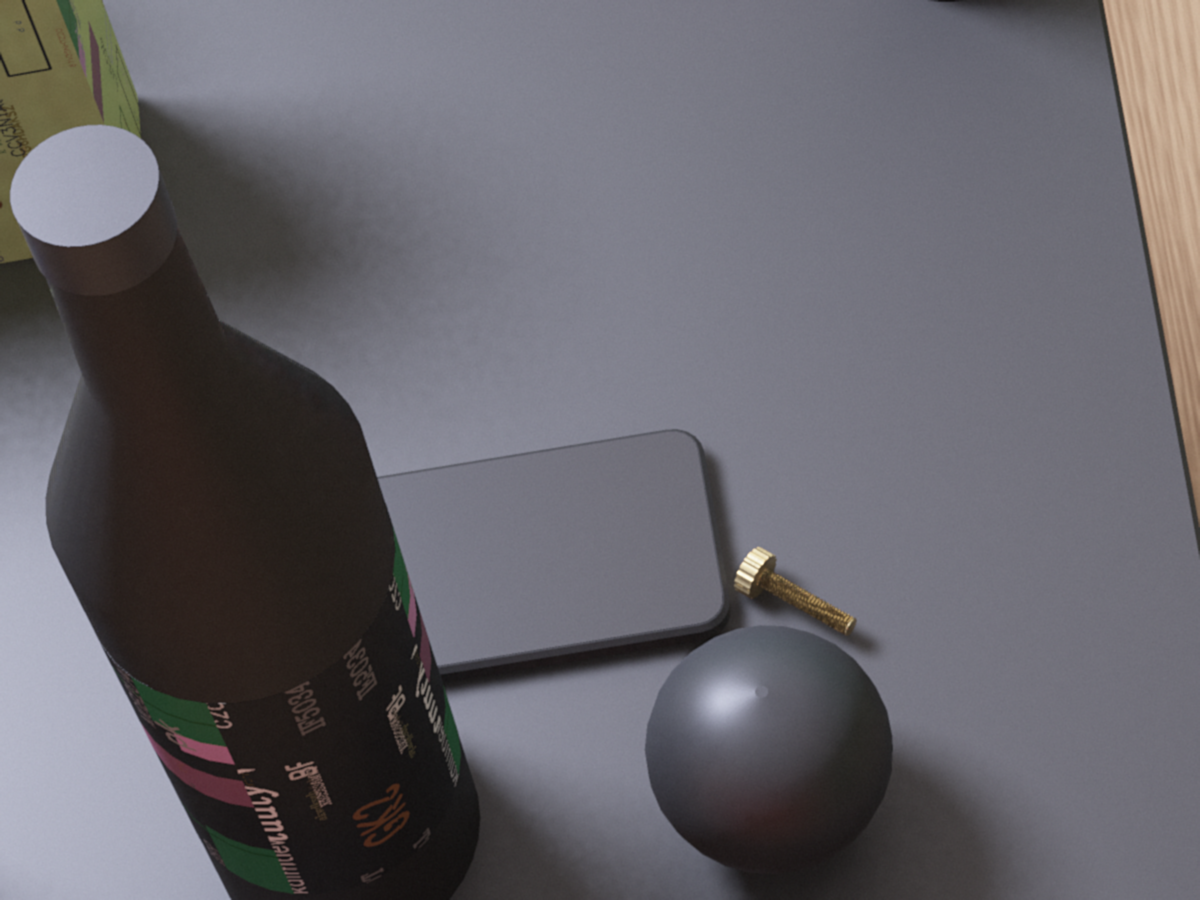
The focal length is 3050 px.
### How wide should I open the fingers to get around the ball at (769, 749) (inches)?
2.6 in

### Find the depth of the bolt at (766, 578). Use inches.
34.6 in

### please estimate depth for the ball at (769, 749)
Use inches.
31.1 in

